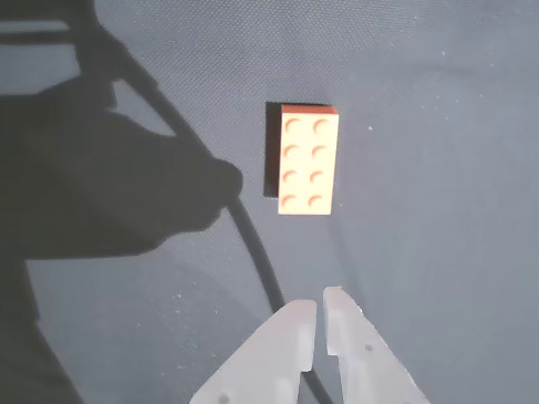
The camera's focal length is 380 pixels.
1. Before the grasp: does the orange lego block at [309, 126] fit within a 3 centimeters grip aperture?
yes
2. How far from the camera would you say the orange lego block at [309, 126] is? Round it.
11 centimeters
